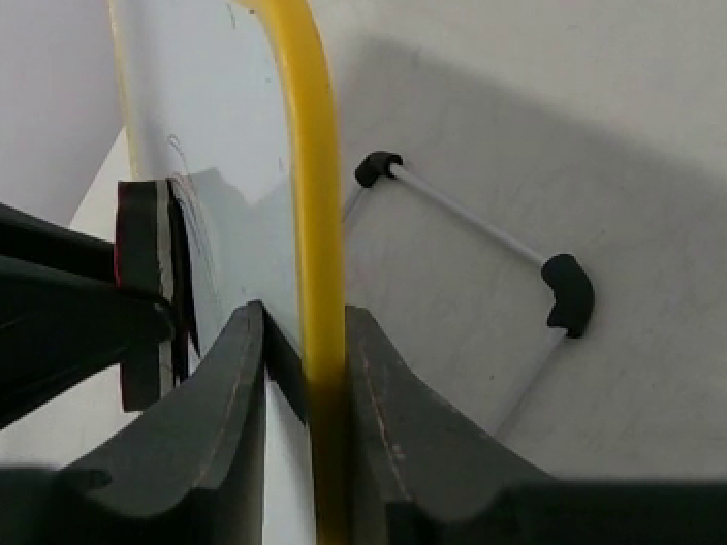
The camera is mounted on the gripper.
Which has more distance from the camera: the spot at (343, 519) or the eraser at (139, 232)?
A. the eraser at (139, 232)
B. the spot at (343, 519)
A. the eraser at (139, 232)
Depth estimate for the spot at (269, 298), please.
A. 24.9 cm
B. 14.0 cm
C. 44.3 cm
B. 14.0 cm
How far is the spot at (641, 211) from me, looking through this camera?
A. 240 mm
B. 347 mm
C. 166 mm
A. 240 mm
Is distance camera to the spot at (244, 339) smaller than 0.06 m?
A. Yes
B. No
B. No
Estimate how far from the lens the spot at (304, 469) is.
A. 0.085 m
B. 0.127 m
B. 0.127 m
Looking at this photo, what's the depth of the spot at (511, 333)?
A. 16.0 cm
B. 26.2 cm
B. 26.2 cm
